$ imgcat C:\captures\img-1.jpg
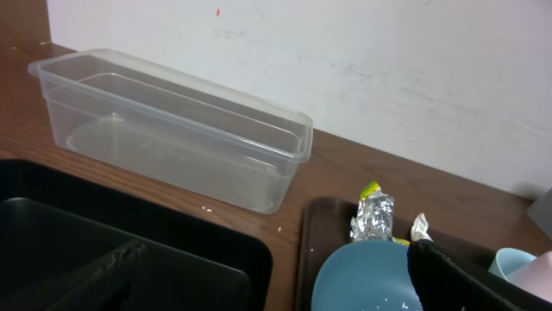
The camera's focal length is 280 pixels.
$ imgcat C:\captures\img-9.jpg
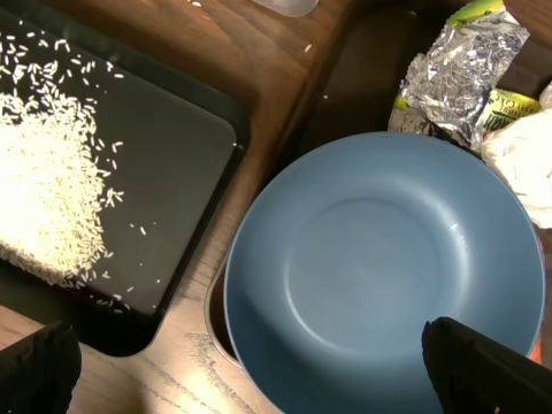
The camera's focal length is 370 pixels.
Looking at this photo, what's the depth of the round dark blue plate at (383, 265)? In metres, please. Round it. About 0.28 metres
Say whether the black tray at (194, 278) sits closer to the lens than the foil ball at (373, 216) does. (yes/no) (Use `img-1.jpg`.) Yes
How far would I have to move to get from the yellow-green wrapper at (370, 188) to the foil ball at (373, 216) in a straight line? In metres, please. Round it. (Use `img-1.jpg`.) About 0.04 metres
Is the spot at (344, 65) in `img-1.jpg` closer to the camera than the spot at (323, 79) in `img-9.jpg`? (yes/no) No
